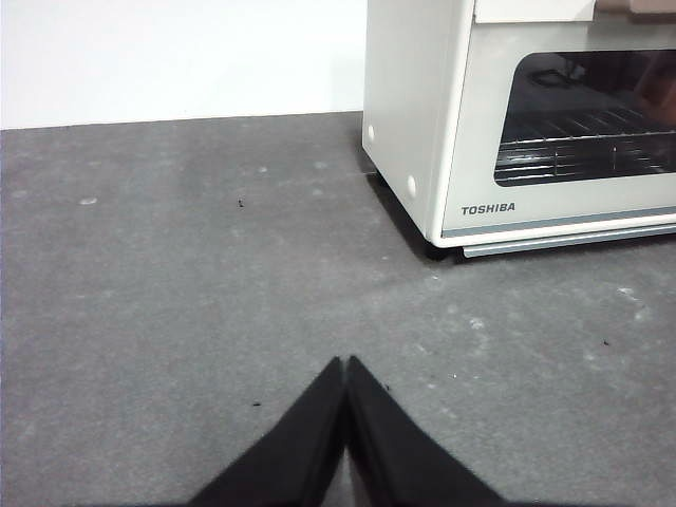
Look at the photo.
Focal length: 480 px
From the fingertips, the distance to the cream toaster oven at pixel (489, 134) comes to 236 millimetres.
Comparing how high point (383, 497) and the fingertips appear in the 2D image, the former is lower.
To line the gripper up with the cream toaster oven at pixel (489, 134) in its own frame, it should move 92 millimetres to the right and 34 millimetres up.
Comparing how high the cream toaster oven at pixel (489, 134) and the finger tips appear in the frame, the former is higher.
